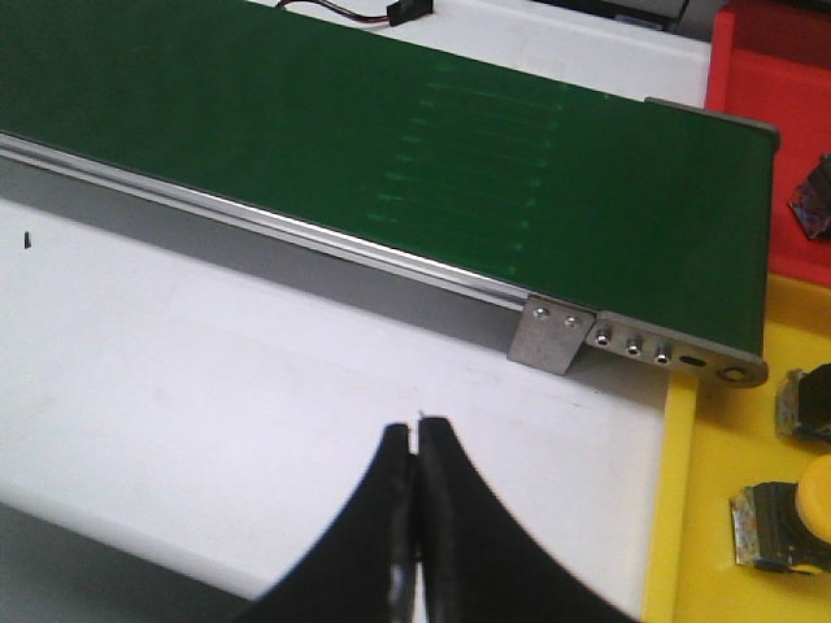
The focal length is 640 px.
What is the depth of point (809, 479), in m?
0.260
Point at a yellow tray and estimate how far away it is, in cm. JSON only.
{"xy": [722, 447], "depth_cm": 34.4}
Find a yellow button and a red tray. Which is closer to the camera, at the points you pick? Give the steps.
Yellow button: pixel (814, 483), depth ≈ 25.8 cm
Red tray: pixel (771, 46), depth ≈ 49.9 cm
Depths: 25.8 < 49.9
Answer: yellow button
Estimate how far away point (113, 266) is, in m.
0.391
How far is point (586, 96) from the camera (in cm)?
37.8
